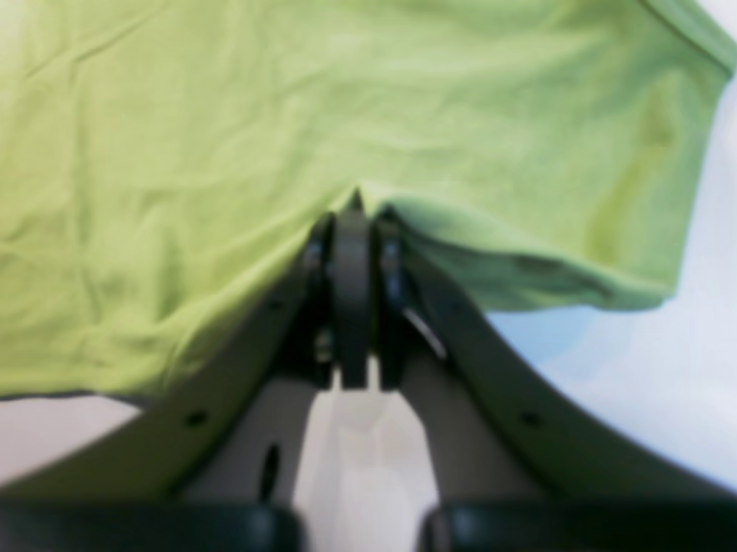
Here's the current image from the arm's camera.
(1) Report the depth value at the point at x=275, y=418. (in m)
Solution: The depth of the point at x=275, y=418 is 0.074 m.
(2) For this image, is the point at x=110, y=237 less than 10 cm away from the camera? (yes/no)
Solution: No.
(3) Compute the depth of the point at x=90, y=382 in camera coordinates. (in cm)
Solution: From the lens, the point at x=90, y=382 is about 21.8 cm away.
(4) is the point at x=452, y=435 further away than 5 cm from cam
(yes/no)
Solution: Yes.
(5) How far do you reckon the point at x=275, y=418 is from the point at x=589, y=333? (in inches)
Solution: The straight-line distance between the point at x=275, y=418 and the point at x=589, y=333 is 4.5 in.
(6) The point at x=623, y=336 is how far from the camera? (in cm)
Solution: In this image, the depth of the point at x=623, y=336 is roughly 14.0 cm.
